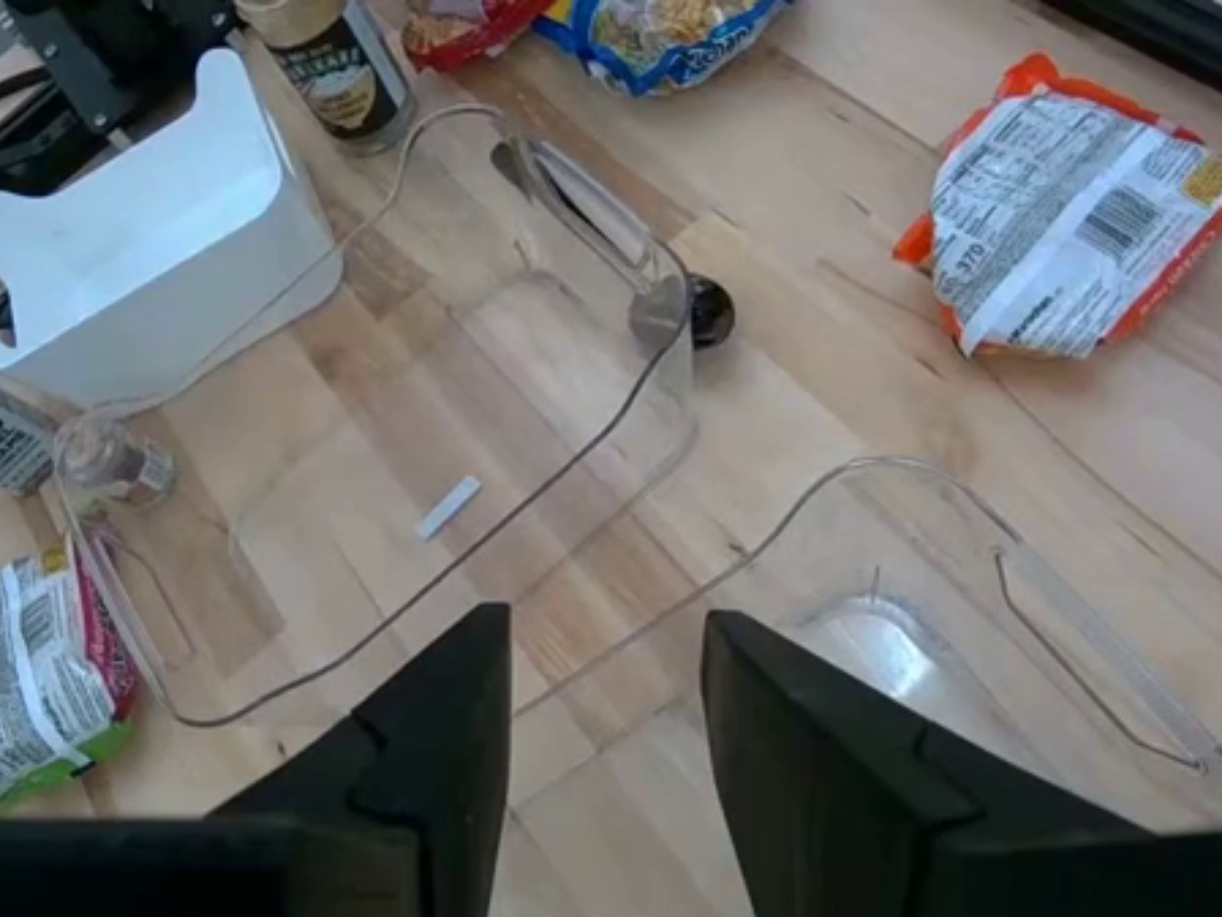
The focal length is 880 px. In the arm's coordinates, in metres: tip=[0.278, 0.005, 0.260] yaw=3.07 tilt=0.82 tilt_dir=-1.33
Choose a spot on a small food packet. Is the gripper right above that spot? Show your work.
Small food packet: at (1087, 199)
Where the gripper would land: (771, 805)
Offset right in the picture: about 0.152 m
Offset up in the picture: about 0.227 m
Picture right, in the arm's axes = (cos(yaw), sin(yaw)) = (cos(3.07), sin(3.07)) = (-0.997, 0.072)
Picture up, in the arm's axes = (-sin(yaw), cos(yaw)) = (-0.072, -0.997)
Move = offset right * picture right + offset up * picture up = 0.152 * (-0.997, 0.072) + 0.227 * (-0.072, -0.997) = (-0.168, -0.215) m
Target = tip + move = (0.278, 0.005) + (-0.168, -0.215) = (0.110, -0.210) m
Distance to move = sqrt((-0.168)^2 + (-0.215)^2) = 0.273 m
Lined up (within 0.02 m)? 0.273 >= 0.02, so no
